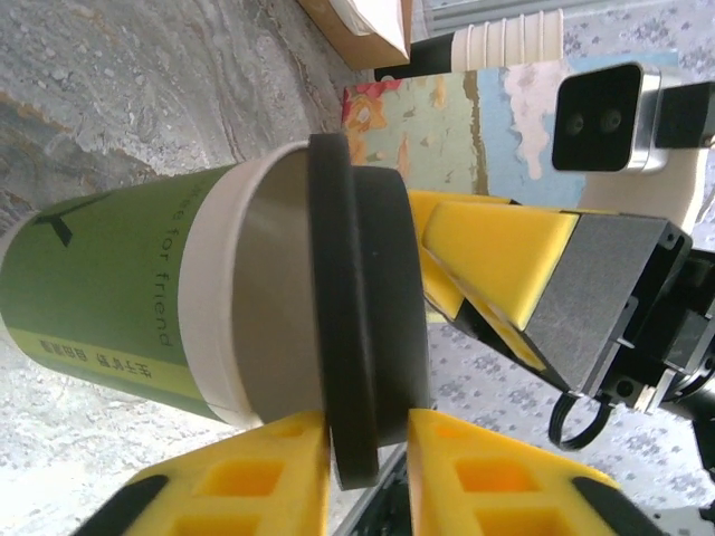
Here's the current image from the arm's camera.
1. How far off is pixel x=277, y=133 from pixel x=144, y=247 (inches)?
around 8.8 in
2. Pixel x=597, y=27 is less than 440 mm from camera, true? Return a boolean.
false
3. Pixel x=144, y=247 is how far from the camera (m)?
around 0.106 m
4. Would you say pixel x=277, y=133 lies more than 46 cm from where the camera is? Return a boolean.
false
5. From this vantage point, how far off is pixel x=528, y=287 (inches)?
around 4.8 in
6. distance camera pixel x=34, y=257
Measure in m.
around 0.129 m
